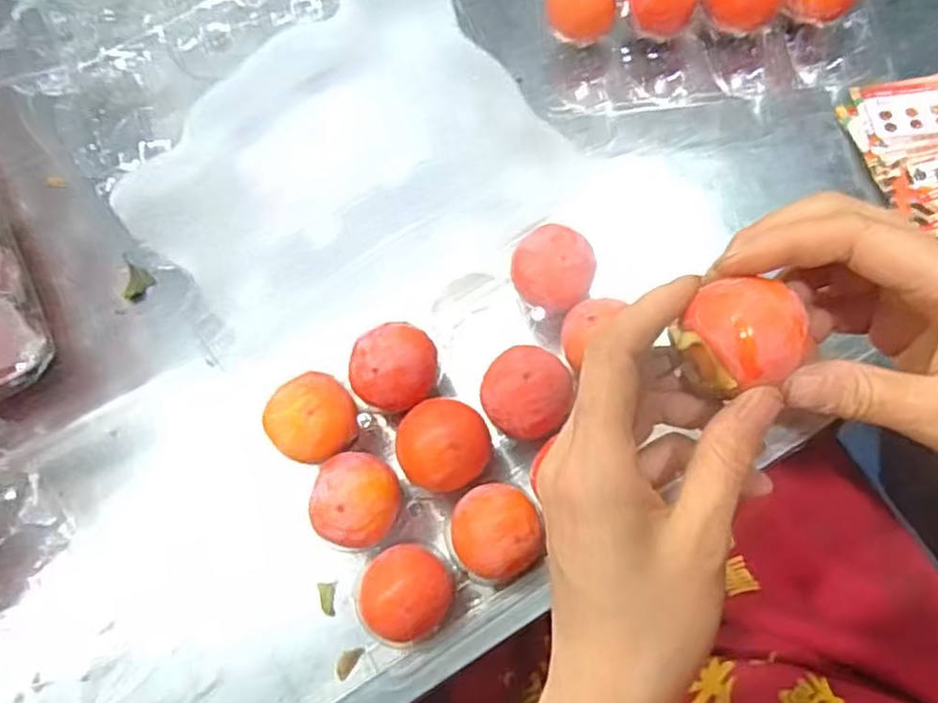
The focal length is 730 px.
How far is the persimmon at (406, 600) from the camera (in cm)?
31.4
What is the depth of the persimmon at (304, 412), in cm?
34.0
